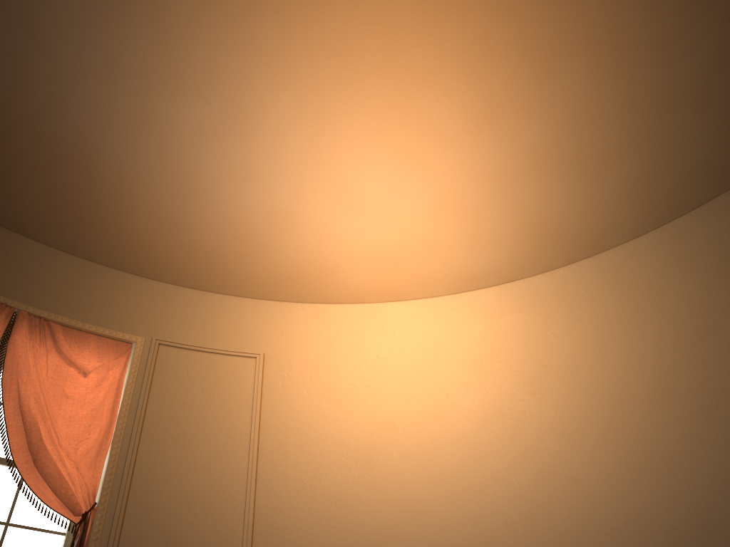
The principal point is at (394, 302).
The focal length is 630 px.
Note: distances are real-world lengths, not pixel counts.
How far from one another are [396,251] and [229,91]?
1.51 metres

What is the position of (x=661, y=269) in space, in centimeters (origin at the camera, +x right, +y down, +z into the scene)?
(174, -22, 413)

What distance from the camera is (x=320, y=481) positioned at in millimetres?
3676

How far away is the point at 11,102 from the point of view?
324cm

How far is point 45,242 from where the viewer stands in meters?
3.95

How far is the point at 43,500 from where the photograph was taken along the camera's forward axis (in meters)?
3.12

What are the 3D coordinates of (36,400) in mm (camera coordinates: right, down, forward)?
(-1901, 520, 3355)

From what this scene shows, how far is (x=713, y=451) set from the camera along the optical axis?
11.0ft

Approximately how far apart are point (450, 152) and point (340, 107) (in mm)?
703

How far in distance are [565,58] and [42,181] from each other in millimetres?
2984

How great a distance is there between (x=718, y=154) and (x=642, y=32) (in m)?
1.07

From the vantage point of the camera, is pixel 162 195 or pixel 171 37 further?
pixel 162 195

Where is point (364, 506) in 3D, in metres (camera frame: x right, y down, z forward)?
(-0.17, 1.16, 3.60)

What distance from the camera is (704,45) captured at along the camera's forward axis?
10.9ft

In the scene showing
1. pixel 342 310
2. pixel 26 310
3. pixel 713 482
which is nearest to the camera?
pixel 713 482

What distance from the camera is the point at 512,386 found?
4.04 metres

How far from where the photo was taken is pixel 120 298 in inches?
160

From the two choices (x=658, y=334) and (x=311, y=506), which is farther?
(x=658, y=334)

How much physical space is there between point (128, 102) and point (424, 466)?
8.53 ft

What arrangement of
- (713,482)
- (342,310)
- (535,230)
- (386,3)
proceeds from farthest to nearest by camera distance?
(342,310) → (535,230) → (713,482) → (386,3)

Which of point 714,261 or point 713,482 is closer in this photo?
point 713,482

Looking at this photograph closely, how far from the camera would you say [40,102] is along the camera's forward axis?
3257 millimetres

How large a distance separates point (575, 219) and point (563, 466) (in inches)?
63.5
